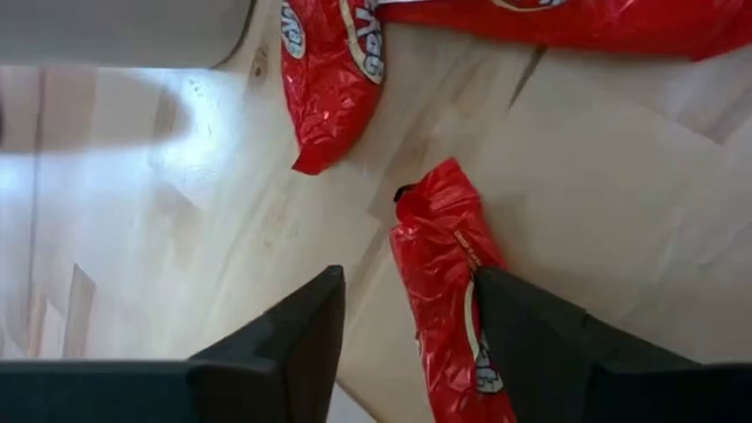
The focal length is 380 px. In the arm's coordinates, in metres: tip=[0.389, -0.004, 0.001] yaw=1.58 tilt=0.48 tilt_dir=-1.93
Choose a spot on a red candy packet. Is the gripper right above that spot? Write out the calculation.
Red candy packet: at (452, 299)
Going straight down, the gripper lands at: (414, 281)
Error right in the picture ~ 0.012 m
Error up in the picture ~ -0.001 m
Picture right, in the arm's axes = (cos(yaw), sin(yaw)) = (cos(1.58), sin(1.58)) = (-0.009, 1.000)
Picture up, in the arm's axes = (-sin(yaw), cos(yaw)) = (-1.000, -0.009)
Move = error right * picture right + error up * picture up = 0.012 * (-0.009, 1.000) + (-0.001) * (-1.000, -0.009) = (0.001, 0.012) m
Goal = tip + move = (0.389, -0.004) + (0.001, 0.012) = (0.390, 0.008) m
Distance to move = sqrt(0.001**2 + 0.012**2) = 0.012 m
Lined up (within 0.02 m)? 0.012 < 0.02, so yes
